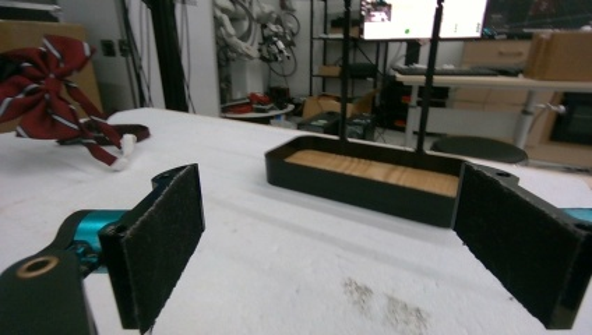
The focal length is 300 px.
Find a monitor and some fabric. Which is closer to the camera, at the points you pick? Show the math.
Monitor: at (397, 20), depth: about 157.0 cm
Fabric: at (34, 102), depth: about 34.0 cm
Comparison: 34.0 < 157.0
Closer: fabric
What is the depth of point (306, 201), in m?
0.289
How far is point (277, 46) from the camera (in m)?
3.100
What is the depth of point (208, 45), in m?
2.501
